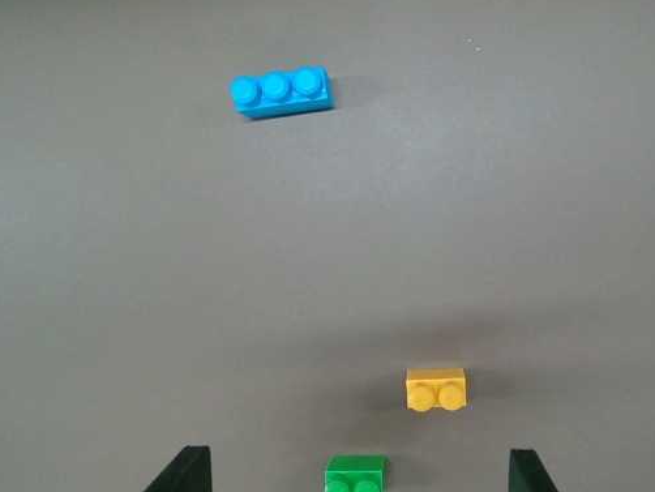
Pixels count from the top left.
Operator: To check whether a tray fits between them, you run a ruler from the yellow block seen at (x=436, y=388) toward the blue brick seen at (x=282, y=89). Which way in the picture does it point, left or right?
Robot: Left.
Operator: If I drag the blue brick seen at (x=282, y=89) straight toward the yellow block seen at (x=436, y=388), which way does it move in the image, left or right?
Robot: Right.
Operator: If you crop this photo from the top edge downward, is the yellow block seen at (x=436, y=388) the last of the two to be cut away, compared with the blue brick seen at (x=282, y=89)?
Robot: Yes.
